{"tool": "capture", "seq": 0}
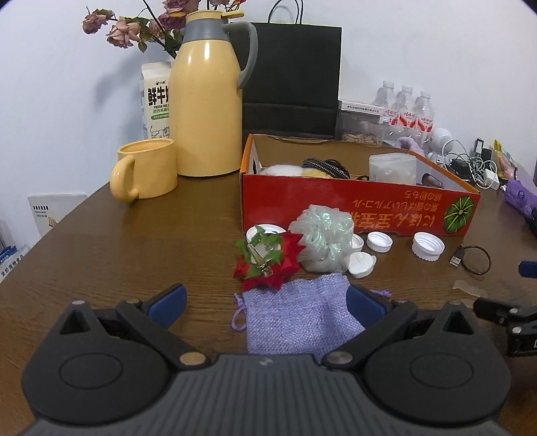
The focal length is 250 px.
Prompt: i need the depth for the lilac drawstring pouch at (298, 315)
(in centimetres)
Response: 17.3cm

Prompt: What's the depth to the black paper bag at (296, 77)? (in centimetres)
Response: 47.9cm

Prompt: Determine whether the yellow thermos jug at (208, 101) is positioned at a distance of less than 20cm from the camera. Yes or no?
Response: no

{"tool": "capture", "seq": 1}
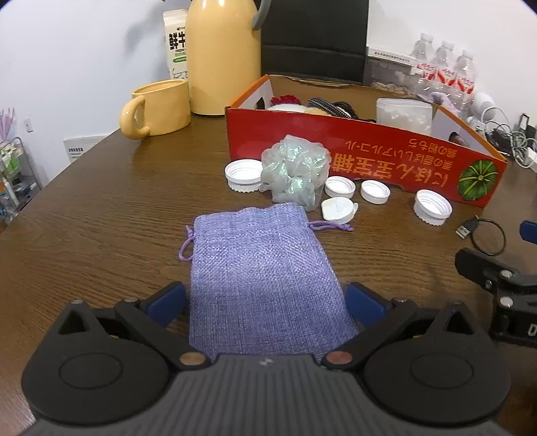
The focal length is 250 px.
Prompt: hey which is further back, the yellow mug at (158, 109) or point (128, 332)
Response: the yellow mug at (158, 109)

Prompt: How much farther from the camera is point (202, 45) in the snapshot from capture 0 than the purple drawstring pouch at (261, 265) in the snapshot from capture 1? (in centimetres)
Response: 16.5cm

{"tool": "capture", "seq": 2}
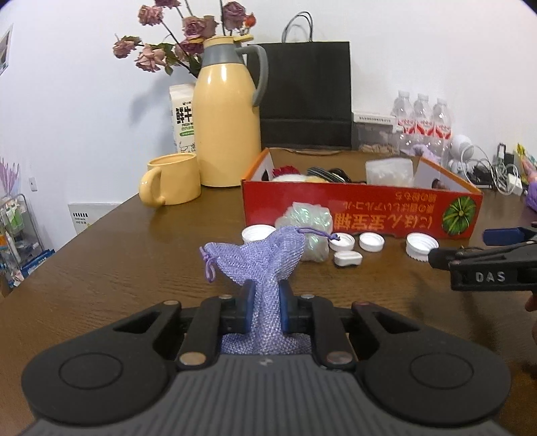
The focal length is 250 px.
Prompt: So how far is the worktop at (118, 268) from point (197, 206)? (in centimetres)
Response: 18.8cm

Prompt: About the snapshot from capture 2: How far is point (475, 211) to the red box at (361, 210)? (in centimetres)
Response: 17.6cm

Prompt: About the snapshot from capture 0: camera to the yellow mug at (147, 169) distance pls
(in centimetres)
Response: 33.2cm

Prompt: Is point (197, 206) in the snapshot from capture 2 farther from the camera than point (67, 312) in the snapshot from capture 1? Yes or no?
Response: yes

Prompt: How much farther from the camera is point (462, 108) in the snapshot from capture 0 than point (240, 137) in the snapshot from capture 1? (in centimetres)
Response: 32.0cm

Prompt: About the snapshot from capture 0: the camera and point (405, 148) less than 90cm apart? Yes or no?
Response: yes

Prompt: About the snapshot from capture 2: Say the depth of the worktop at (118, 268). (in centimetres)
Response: 25.2cm

